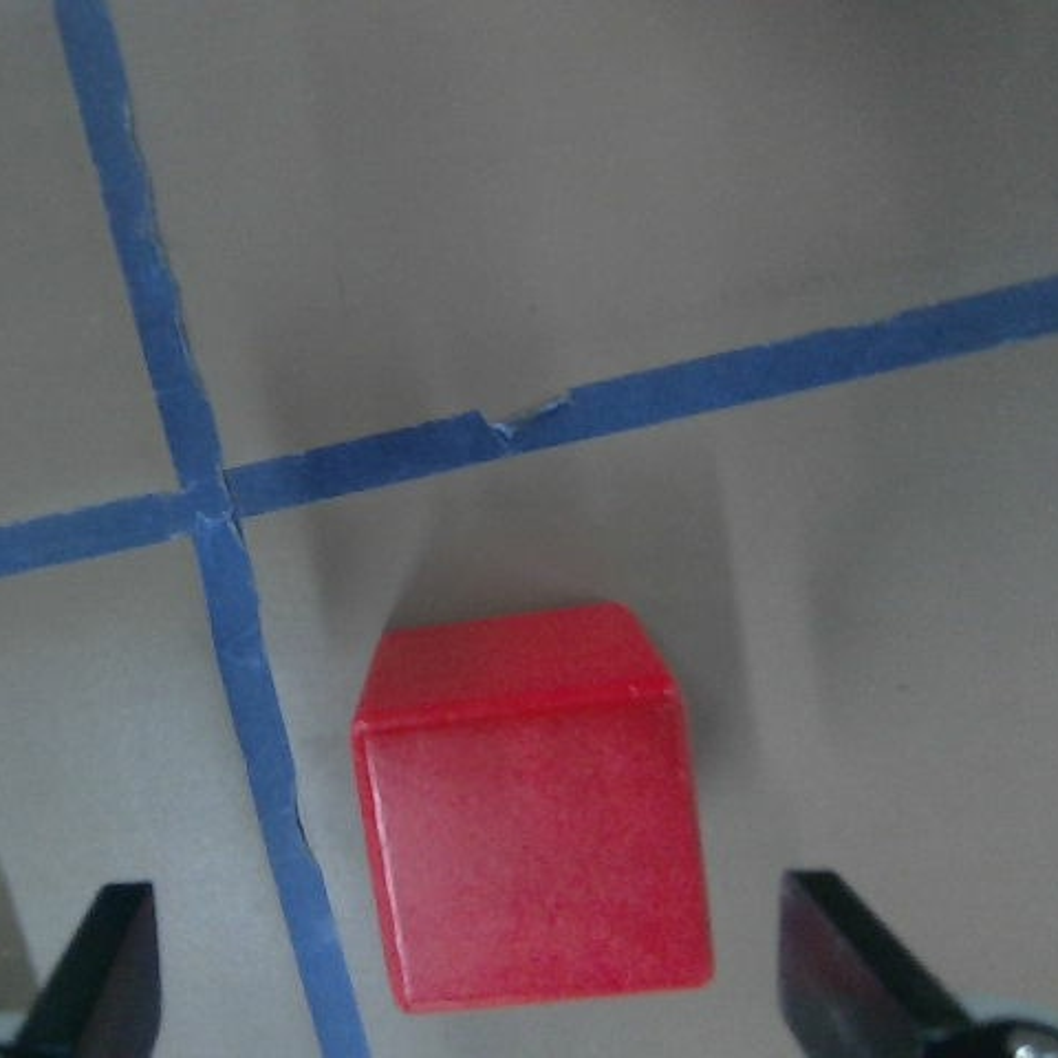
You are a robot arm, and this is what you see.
How broad is the red block? Tell me briefly.
The width of the red block is 1.9 inches.
